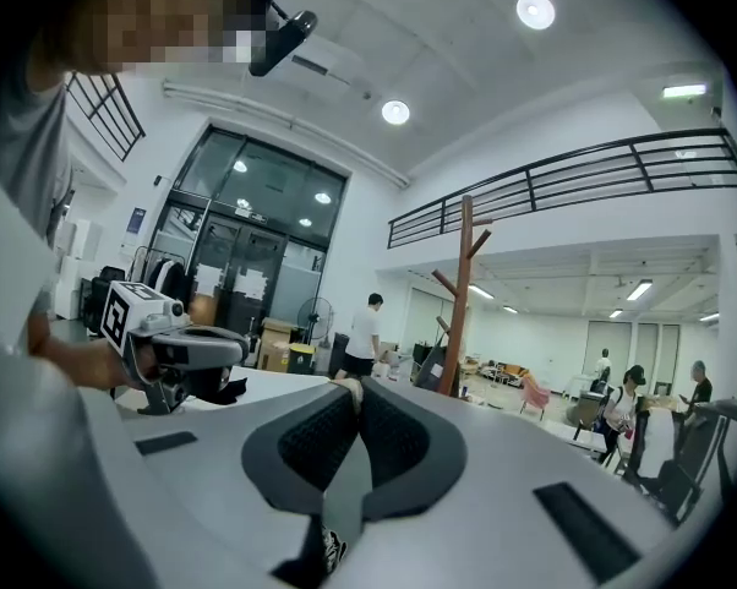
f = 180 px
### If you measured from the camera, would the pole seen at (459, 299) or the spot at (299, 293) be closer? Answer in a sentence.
Comparing how far the pole seen at (459, 299) and the spot at (299, 293) are from the camera, the nearer is the pole seen at (459, 299).

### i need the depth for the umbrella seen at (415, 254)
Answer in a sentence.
I'd need a view that shows the umbrella, and this one doesn't.

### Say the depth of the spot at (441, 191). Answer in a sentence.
The range from the camera to the spot at (441, 191) is 3.19 m.

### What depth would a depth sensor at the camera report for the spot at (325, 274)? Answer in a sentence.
Along the camera's viewing axis, the spot at (325, 274) is 3.58 m out.

